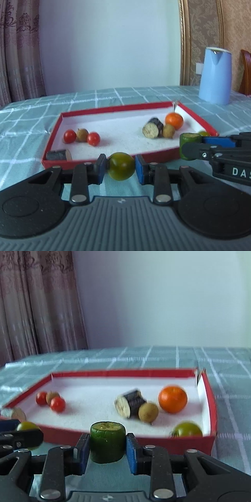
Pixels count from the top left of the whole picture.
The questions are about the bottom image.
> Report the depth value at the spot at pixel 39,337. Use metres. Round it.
About 1.13 m from the camera.
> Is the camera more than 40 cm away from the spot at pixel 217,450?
Nope
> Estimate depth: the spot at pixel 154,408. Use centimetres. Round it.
The camera is 26 cm from the spot at pixel 154,408.
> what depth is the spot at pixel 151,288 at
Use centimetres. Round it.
Looks like 111 cm.
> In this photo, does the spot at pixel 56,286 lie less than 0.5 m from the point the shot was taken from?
Nope
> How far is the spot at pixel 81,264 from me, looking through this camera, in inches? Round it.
Somewhere near 50 in.
